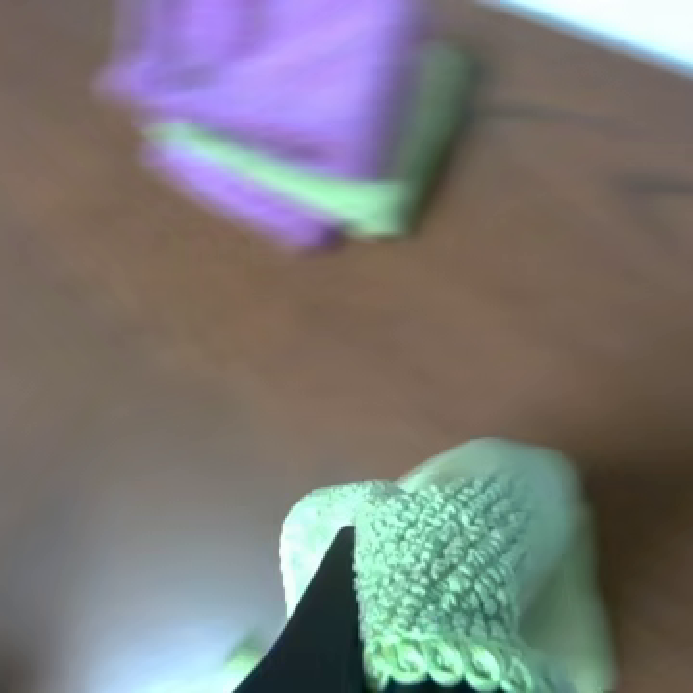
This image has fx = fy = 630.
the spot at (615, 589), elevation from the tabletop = 0.00 m
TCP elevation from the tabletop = 0.22 m
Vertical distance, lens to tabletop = 0.32 m
